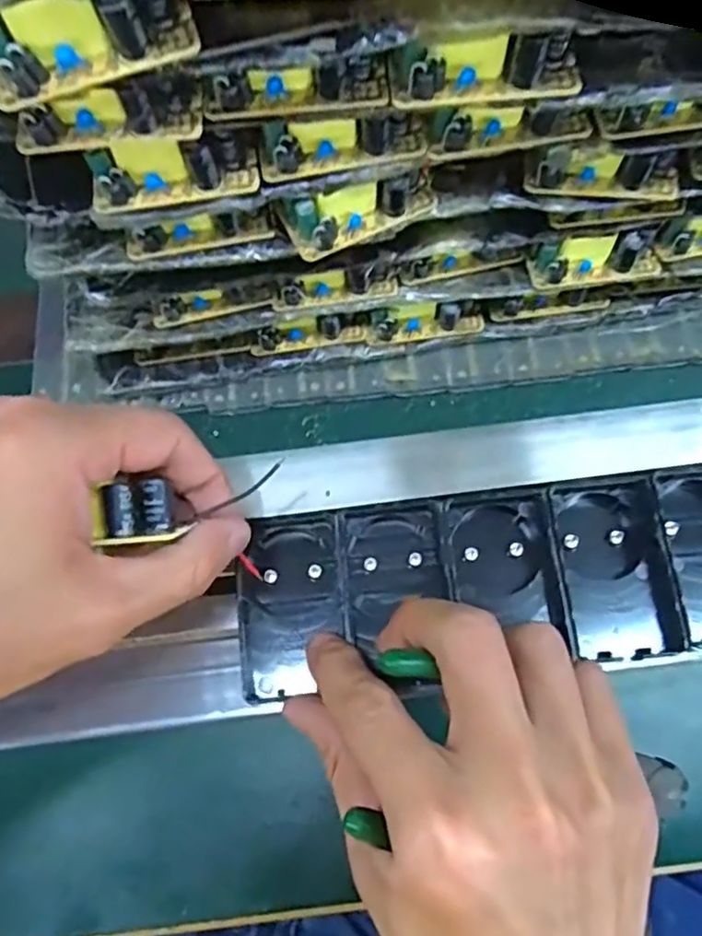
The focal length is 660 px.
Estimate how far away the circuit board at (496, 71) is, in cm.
21.9
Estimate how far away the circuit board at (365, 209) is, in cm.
27.3
